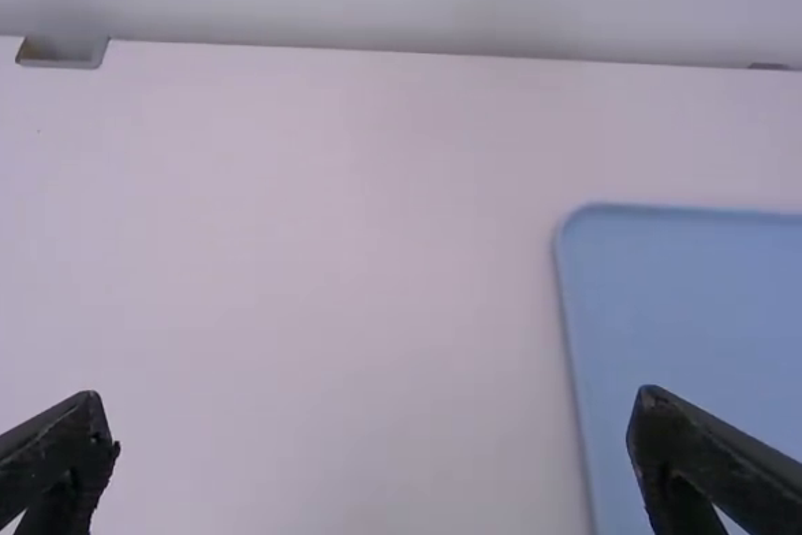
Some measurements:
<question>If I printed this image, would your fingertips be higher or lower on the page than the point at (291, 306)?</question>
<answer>In the image, the fingertips appear lower than the point at (291, 306).</answer>
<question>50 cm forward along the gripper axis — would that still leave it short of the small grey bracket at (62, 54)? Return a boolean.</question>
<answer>False</answer>
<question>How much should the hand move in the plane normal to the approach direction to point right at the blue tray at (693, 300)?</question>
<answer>Go 20.0 cm to the right and 11.3 cm down.</answer>
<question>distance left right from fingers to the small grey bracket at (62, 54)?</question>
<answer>Just about 24.2 cm to the left.</answer>
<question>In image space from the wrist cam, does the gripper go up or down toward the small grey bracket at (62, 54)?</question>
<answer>The answer is up.</answer>
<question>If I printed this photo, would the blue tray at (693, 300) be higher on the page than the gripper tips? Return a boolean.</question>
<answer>True.</answer>
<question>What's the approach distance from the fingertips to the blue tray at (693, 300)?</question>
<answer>Roughly 20.5 cm.</answer>
